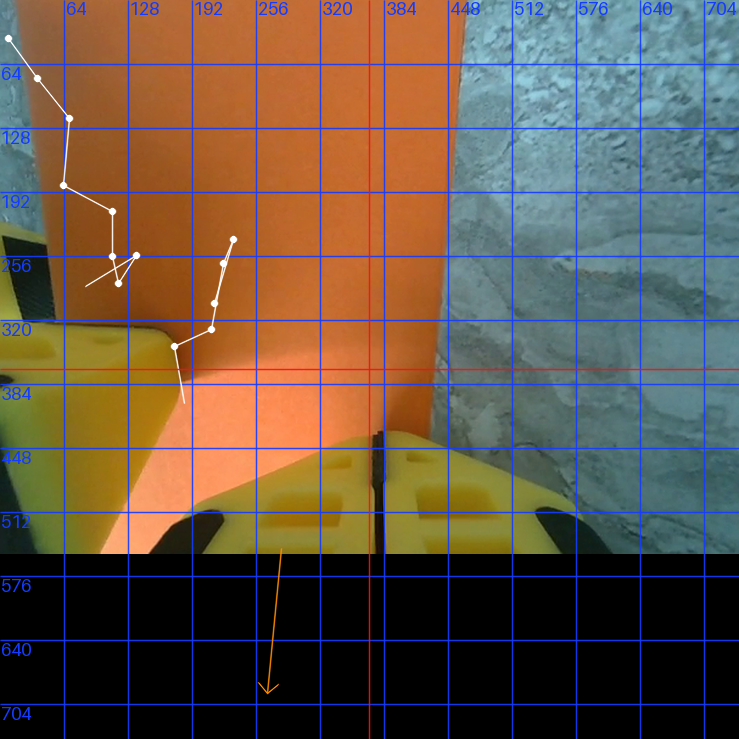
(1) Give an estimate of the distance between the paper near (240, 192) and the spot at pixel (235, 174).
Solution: 0.4 cm.
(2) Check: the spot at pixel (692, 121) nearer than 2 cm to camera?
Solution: No.
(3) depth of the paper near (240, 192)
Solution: 9.2 cm.
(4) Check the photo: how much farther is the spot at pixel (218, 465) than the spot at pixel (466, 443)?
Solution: 2.2 cm.
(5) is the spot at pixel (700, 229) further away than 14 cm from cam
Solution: No.
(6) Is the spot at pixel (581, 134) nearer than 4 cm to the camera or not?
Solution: No.
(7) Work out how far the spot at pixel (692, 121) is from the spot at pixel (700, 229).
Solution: 1.4 cm.
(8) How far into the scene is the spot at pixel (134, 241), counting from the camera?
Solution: 9.8 cm.
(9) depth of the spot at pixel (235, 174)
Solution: 9.1 cm.
